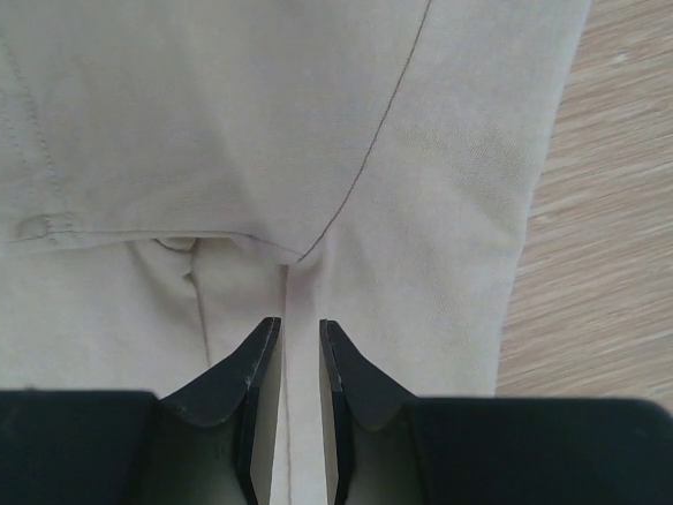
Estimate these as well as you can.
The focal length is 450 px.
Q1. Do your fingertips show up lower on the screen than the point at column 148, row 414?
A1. no

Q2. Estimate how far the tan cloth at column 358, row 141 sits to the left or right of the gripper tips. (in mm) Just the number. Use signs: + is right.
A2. 20

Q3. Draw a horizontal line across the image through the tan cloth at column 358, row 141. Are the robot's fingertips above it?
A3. no

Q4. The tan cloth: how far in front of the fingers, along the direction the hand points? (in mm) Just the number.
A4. 44

